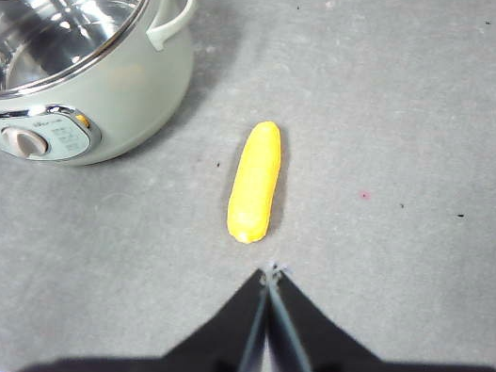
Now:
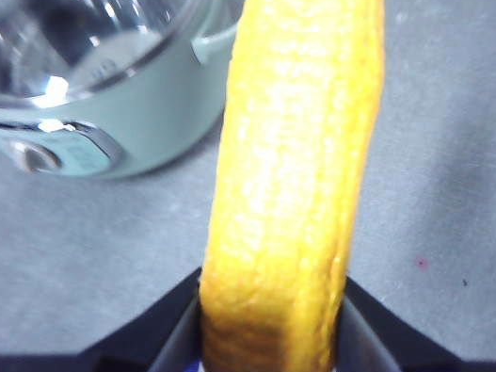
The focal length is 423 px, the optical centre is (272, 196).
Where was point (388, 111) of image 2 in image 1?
[326, 80]
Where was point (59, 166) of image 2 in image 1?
[48, 148]
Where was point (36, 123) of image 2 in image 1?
[25, 111]
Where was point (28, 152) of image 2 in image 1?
[20, 137]
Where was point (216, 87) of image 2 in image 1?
[175, 72]
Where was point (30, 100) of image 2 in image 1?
[18, 89]
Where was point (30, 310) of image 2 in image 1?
[34, 281]
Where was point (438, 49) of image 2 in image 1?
[363, 25]
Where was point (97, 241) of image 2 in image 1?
[87, 218]
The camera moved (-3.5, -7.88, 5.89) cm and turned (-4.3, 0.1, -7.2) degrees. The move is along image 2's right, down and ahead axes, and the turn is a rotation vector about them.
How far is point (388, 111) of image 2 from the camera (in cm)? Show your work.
Same point in image 1: (326, 80)
Lens distortion: small
Without the rotation = (326, 80) rotated by (4.3, -0.1, 7.2) degrees = (343, 53)
Shift in y = 53 - 111 = -58 px
Pixels from centre = 53 - 196 = -143 px
Depth = (focal length · move down - pixels from centre · move ahead) / shift = (423 · (-7.88) - (-143) · 5.89) / (-58) = (-3333.24 - (-842.27)) / (-58) = -2490.97 / (-58) = 42.9 cm
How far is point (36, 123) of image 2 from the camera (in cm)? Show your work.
Same point in image 1: (25, 111)
Lens distortion: small
Without the rotation = (25, 111) rotated by (4.3, -0.1, 7.2) degrees = (34, 46)
Shift in y = 46 - 123 = -77 px
Pixels from centre = 46 - 196 = -150 px
Depth = (focal length · move down - pixels from centre · move ahead) / shift = (423 · (-7.88) - (-150) · 5.89) / (-77) = (-3333.24 - (-883.5)) / (-77) = -2449.74 / (-77) = 31.8 cm
